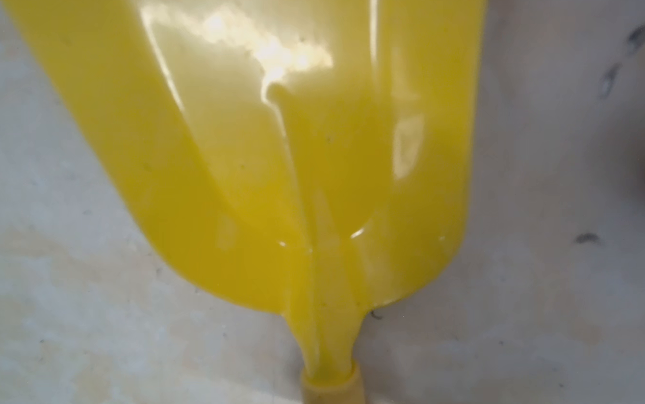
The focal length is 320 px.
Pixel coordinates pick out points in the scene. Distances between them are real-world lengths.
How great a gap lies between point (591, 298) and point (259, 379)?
0.10m

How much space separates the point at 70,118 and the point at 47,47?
0.01 metres

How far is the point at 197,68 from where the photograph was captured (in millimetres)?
70

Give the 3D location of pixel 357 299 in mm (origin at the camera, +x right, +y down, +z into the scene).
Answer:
(9, 22, 76)

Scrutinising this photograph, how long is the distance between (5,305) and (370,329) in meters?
0.12

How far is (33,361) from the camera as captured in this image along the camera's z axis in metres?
0.12

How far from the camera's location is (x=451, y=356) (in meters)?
0.09

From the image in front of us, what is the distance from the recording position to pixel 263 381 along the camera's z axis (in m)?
0.10

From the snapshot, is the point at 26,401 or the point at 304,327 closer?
the point at 304,327

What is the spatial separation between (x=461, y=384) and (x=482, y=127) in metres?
0.07

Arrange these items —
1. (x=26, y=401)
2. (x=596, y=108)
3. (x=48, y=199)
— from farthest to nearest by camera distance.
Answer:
(x=26, y=401), (x=48, y=199), (x=596, y=108)

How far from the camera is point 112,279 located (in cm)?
10.0

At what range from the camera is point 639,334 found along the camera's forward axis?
73mm

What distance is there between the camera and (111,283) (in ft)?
0.33

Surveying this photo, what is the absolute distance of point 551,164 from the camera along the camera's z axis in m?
0.07

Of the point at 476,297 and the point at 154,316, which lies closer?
the point at 476,297

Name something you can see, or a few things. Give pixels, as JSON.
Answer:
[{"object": "yellow shovel", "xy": [282, 140]}]

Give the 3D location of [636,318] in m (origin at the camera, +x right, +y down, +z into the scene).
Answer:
(0.077, 0.027, 0.073)
